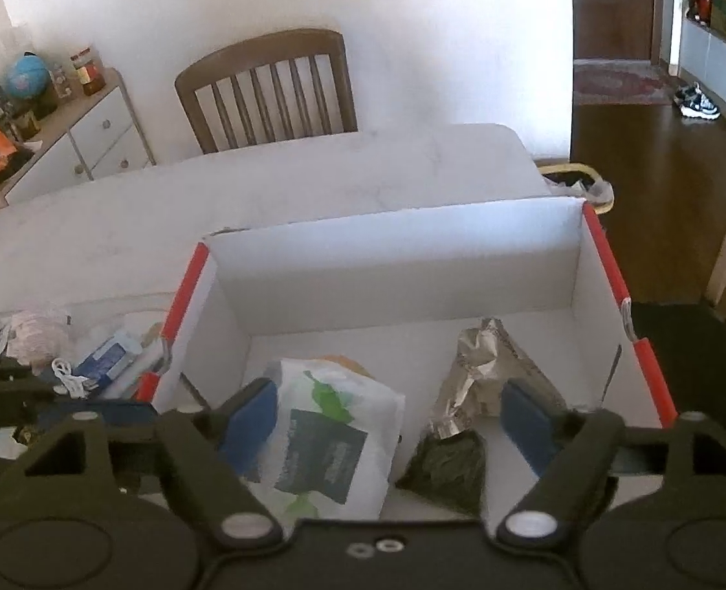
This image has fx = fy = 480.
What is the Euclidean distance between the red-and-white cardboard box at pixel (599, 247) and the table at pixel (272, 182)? ~43 cm
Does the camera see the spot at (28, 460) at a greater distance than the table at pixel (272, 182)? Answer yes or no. no
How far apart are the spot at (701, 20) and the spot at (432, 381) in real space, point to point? ~276 cm
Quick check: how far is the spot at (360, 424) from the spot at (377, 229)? ~14 cm
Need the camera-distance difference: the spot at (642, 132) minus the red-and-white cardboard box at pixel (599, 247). ~163 cm
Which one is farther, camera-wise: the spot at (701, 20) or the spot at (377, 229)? the spot at (701, 20)
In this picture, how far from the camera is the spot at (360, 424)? ~25 cm
